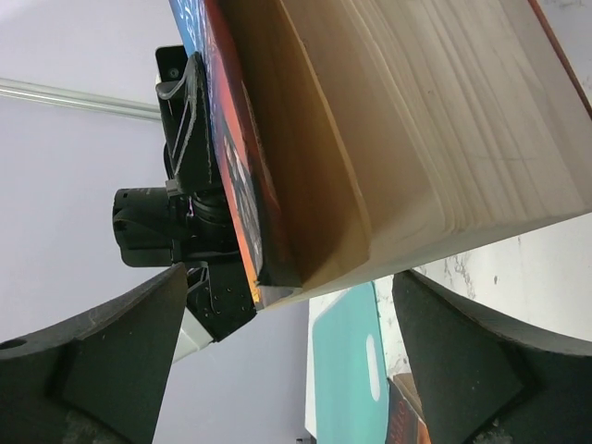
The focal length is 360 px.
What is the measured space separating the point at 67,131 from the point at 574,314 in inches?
38.46

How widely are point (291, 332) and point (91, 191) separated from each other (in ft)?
1.848

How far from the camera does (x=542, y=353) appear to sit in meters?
0.062

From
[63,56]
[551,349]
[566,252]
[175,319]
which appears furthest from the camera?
[63,56]

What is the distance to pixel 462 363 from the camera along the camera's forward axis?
0.090 metres

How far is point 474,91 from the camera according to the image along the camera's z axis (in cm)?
7.8

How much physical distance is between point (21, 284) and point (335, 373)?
0.656m

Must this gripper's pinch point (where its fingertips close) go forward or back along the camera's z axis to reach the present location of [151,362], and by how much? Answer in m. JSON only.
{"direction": "back", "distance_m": 0.039}

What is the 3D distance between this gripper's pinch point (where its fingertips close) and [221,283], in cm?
18.3

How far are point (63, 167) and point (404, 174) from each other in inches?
36.65

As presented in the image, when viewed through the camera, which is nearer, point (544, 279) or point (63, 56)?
point (544, 279)

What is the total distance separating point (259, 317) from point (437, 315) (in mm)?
763

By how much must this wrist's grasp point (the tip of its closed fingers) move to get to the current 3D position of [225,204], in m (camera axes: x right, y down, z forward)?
(-0.052, -0.035, 0.137)

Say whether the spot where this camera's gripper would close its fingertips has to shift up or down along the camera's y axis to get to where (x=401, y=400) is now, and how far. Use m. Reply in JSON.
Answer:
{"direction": "down", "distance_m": 0.152}

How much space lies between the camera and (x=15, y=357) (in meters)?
0.061

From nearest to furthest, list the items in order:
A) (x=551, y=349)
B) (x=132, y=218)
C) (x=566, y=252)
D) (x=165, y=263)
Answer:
(x=551, y=349)
(x=566, y=252)
(x=132, y=218)
(x=165, y=263)

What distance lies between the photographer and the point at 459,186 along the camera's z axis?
0.237 ft

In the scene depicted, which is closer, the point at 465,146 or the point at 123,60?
the point at 465,146

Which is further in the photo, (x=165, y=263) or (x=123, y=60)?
(x=123, y=60)

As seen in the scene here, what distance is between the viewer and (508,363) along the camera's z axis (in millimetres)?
70

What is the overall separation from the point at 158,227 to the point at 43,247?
0.621m

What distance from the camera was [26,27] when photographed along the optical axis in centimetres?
67.4

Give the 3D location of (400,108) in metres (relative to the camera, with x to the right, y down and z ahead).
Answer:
(0.022, -0.023, 0.074)

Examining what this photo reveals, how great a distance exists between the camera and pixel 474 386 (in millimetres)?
83

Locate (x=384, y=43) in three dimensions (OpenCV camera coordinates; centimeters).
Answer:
(1.9, -3.7, 7.5)

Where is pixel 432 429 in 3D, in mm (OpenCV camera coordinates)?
(42, 63, 109)

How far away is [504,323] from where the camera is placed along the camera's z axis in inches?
3.39
